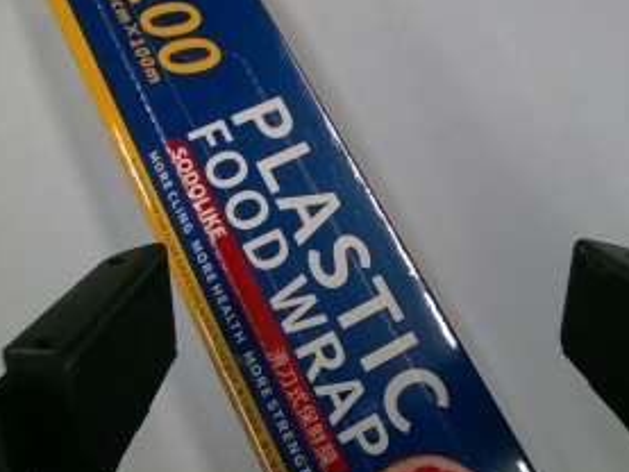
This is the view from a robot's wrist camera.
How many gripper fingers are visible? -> Two gripper fingers are visible.
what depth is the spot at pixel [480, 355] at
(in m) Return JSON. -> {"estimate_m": 0.167}
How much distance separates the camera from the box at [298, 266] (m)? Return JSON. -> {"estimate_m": 0.115}
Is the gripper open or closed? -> The gripper is open.
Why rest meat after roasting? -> So it keeps its juices.
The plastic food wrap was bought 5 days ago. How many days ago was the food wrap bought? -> It was bought 5 days ago.
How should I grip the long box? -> Gently across its narrow width, without crushing it.
